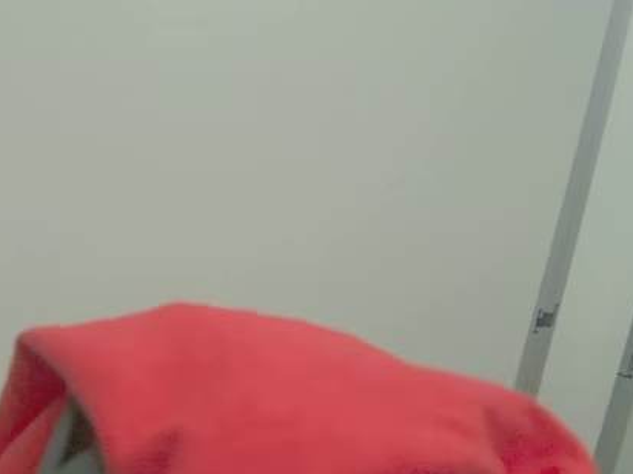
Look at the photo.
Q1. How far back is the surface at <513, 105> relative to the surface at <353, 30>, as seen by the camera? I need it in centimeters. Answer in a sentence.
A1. Depth-wise, the surface at <513, 105> exceeds the surface at <353, 30> by 22.6 cm.

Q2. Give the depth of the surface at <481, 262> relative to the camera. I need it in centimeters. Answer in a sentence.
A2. Judging by eye, the surface at <481, 262> is 106.0 cm from the camera.

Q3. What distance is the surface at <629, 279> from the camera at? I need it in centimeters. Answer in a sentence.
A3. The surface at <629, 279> has a depth from the camera of 111.3 cm.

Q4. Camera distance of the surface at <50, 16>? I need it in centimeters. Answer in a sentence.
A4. Looking through the camera, the surface at <50, 16> is about 56.2 cm away.

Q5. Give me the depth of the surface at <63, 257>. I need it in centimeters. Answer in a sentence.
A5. The surface at <63, 257> has a depth from the camera of 61.9 cm.

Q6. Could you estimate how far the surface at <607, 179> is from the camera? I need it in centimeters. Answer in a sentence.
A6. In this image, the depth of the surface at <607, 179> is roughly 113.1 cm.

